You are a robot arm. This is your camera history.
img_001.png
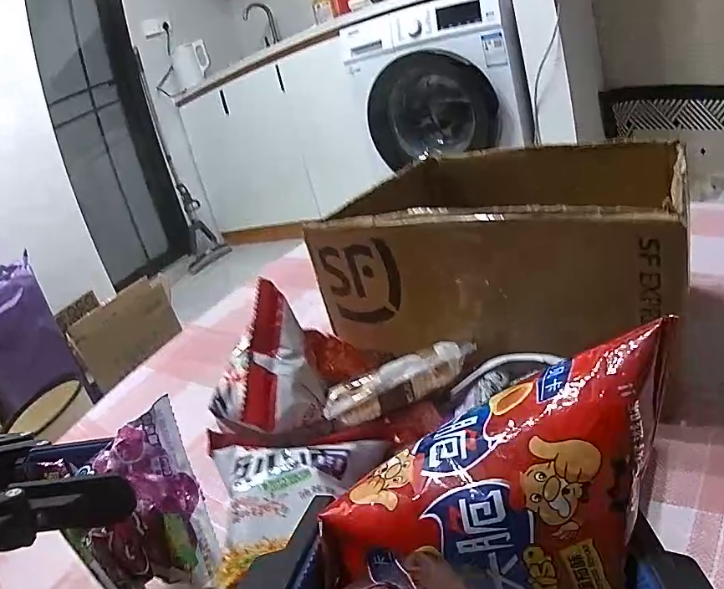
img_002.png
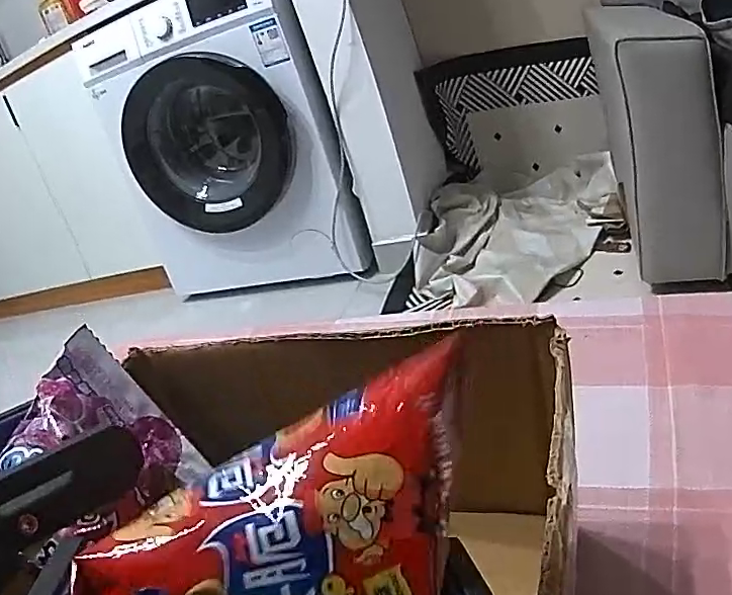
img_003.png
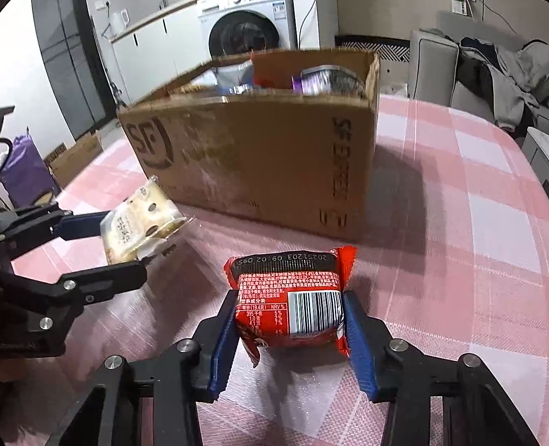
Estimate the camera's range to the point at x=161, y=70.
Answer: About 2.21 metres from the camera.
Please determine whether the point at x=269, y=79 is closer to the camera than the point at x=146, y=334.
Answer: No
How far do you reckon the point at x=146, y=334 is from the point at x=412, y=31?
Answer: About 2.48 metres, straight-line.
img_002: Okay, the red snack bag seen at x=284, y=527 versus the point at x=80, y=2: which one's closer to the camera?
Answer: The red snack bag seen at x=284, y=527, it seems.
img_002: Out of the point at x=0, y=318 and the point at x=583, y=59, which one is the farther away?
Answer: That would be the point at x=0, y=318.
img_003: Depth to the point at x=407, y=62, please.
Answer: The point at x=407, y=62 sits about 1.84 metres away.
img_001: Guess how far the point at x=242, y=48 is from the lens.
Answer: The depth is 3.35 metres.
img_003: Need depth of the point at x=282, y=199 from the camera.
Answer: The point at x=282, y=199 sits about 0.21 metres away.
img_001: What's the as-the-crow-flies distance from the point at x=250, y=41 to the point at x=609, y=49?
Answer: My estimate is 2.35 metres.
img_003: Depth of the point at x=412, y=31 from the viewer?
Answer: 1.46 metres or so.
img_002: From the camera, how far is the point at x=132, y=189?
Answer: It's about 2.32 metres away.
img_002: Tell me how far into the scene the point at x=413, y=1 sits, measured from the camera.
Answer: About 2.35 metres.
